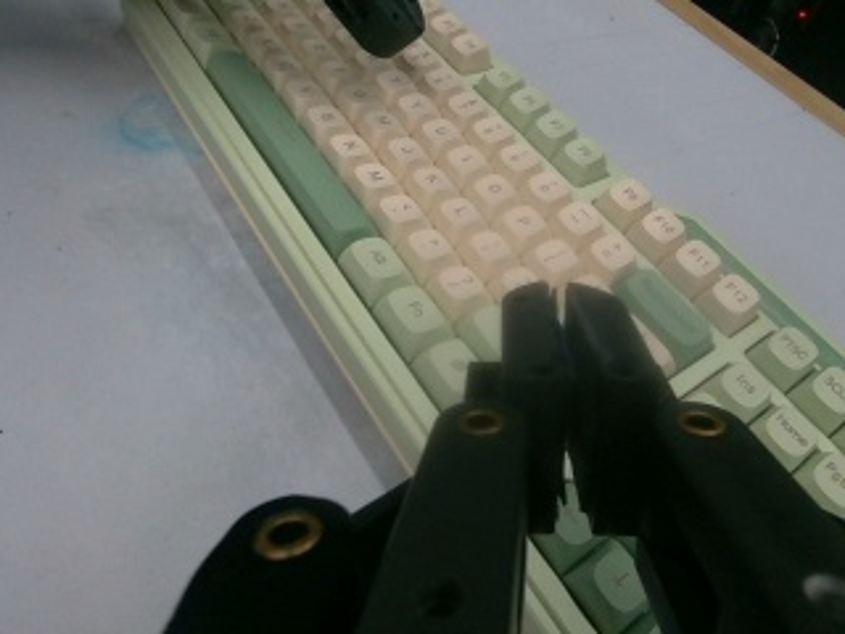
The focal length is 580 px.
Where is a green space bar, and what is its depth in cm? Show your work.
Position in the image: (331, 210)
Opposite edges: (269, 162), (304, 138)
Apparent size = sqrt((304 - 269)^2 + (162 - 138)^2) = 42 px
Real size: about 1.5 cm
Distance from the camera = focal length * real size / apparent size = 580 * 1.5 / 42 = 20.7 cm
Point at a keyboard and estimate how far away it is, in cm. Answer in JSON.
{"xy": [429, 191], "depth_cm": 21.1}
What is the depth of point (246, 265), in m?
0.207
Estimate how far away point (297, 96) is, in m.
0.228
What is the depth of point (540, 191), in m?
0.221
